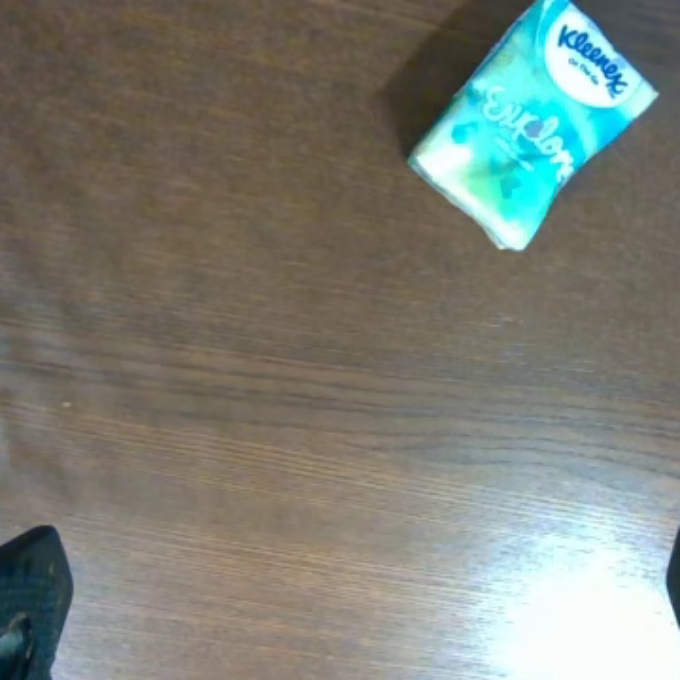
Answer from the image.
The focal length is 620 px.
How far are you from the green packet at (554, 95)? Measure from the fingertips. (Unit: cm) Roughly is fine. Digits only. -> 17
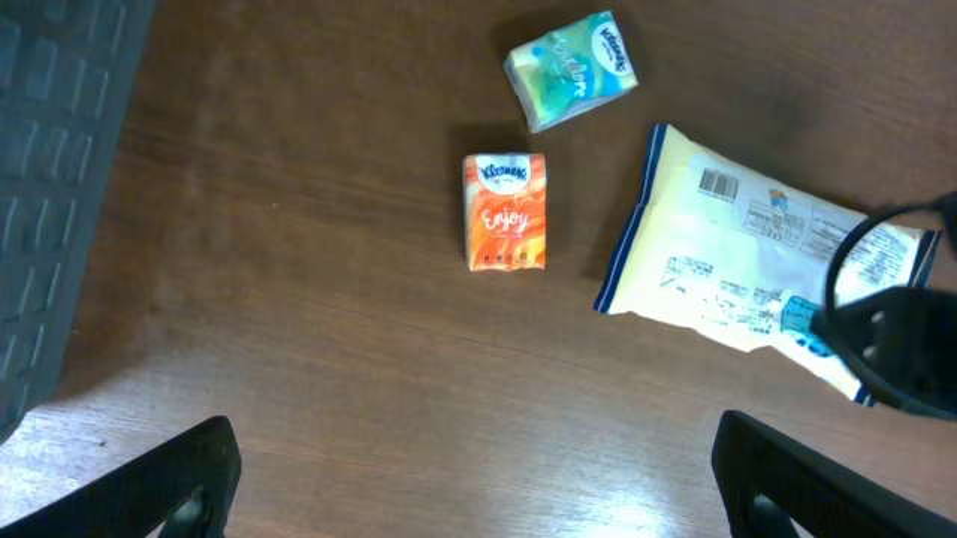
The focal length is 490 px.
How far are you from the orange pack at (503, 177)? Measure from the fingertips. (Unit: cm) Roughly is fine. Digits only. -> 23
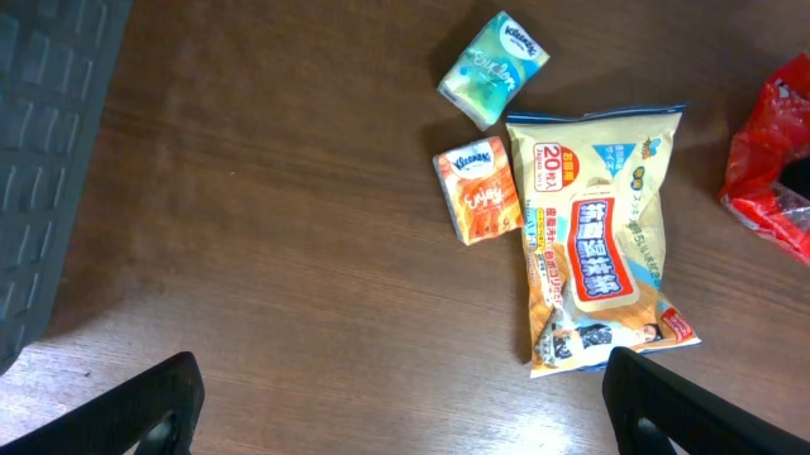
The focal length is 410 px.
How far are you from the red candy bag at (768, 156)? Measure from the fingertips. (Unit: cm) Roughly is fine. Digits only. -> 39
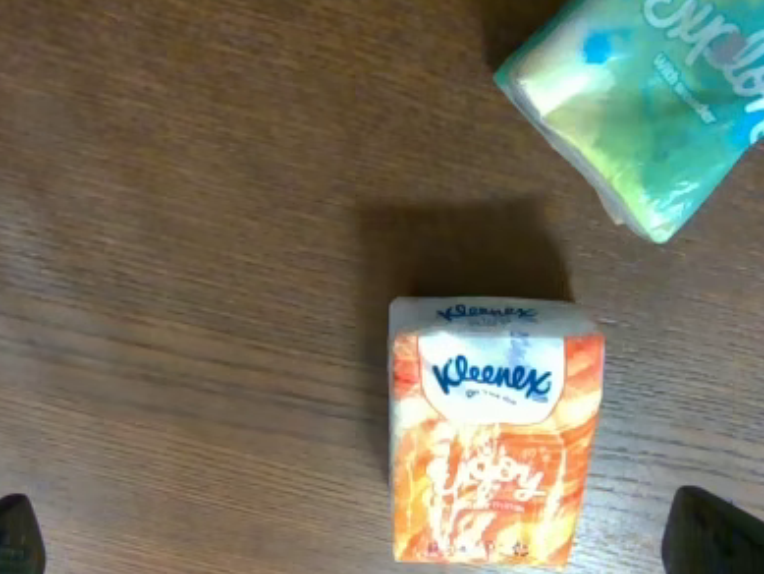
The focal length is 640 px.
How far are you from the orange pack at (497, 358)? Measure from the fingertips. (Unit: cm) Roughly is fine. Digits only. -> 7
